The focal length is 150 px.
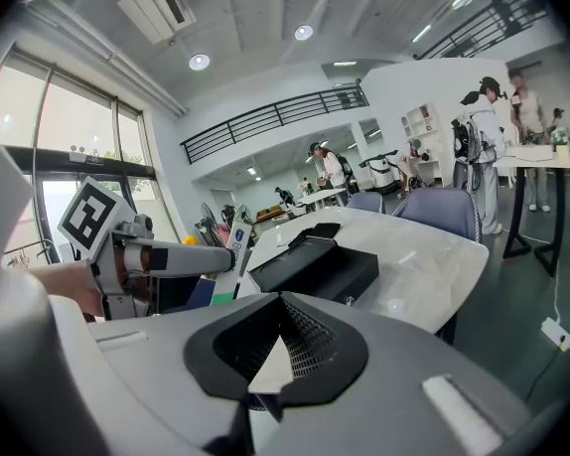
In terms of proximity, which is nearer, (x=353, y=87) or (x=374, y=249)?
(x=374, y=249)

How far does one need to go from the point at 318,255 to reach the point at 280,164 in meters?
5.23

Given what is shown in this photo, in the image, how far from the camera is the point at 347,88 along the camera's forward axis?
3372mm

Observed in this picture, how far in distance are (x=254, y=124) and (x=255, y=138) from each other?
0.43m

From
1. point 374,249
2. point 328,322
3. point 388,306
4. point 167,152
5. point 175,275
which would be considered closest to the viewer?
point 328,322

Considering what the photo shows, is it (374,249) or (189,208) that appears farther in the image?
(189,208)

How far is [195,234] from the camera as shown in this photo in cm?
330.8

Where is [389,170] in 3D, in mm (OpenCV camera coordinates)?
(2679, -1440, 3228)

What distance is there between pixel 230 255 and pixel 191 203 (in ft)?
13.61

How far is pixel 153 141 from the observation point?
8.387 ft

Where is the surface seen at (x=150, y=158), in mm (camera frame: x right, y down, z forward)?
(-3236, -1636, 2649)

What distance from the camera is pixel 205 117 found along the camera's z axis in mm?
3421

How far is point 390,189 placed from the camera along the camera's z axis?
3236 mm

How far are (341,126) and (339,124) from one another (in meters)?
0.12

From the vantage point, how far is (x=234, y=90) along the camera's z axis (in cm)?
325.4

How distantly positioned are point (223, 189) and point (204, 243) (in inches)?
95.37

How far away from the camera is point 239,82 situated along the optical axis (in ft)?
10.46

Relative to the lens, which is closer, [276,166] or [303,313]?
[303,313]

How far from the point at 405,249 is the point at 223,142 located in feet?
15.18

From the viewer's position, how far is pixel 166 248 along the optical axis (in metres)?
0.11

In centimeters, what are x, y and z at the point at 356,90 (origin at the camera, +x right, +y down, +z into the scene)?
(225.4, -425.3, 339.5)

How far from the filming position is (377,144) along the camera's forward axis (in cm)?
398.1

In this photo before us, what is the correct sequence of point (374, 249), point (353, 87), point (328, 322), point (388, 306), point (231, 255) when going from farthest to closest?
1. point (353, 87)
2. point (374, 249)
3. point (388, 306)
4. point (231, 255)
5. point (328, 322)
